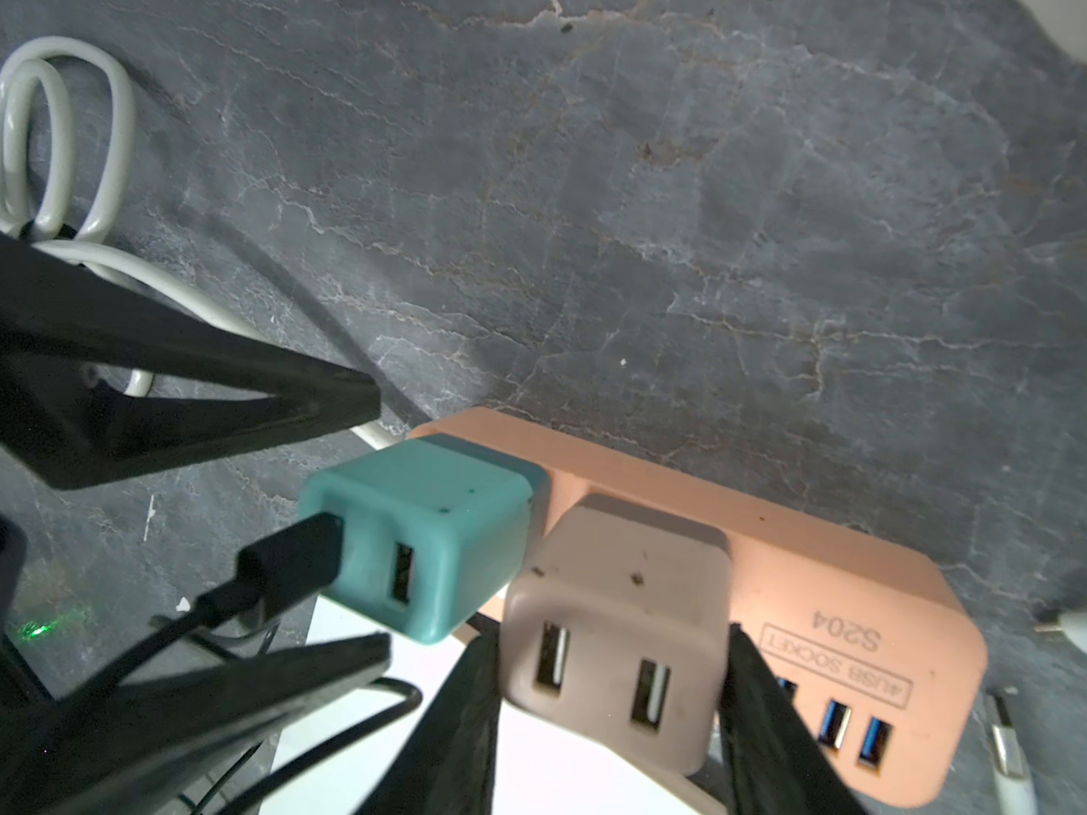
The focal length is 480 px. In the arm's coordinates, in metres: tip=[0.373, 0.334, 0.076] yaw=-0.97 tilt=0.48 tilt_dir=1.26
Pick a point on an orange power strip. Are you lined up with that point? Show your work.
Orange power strip: at (849, 610)
Going straight down, the gripper lands at: (612, 657)
Error right in the picture ≈ 0.046 m
Error up in the picture ≈ 0.002 m
Picture right, in the arm's axes = (cos(yaw), sin(yaw)) = (cos(-0.97), sin(-0.97)) = (0.565, -0.825)
Picture up, in the arm's axes = (-sin(yaw), cos(yaw)) = (0.825, 0.565)
Move = error right * picture right + error up * picture up = 0.046 * (0.565, -0.825) + 0.002 * (0.825, 0.565) = (0.028, -0.037) m
New position = tip + move = (0.373, 0.334) + (0.028, -0.037) = (0.401, 0.297) m
Distance to move = sqrt(0.028^2 + (-0.037)^2) = 0.046 m
Lined up (within 0.02 m)? 0.046 >= 0.02, so no
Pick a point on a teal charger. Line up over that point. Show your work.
Teal charger: at (438, 502)
Going straight down, the gripper lands at: (612, 657)
Error right in the picture ≈ -0.037 m
Error up in the picture ≈ 0.027 m
Picture right, in the arm's axes = (cos(yaw), sin(yaw)) = (cos(-0.97), sin(-0.97)) = (0.565, -0.825)
Picture up, in the arm's axes = (-sin(yaw), cos(yaw)) = (0.825, 0.565)
Move = error right * picture right + error up * picture up = -0.037 * (0.565, -0.825) + 0.027 * (0.825, 0.565) = (0.001, 0.046) m
New position = tip + move = (0.373, 0.334) + (0.001, 0.046) = (0.374, 0.380) m
Distance to move = sqrt(0.001^2 + 0.046^2) = 0.046 m
Lined up already (within 0.02 m)? 0.046 >= 0.02, so no
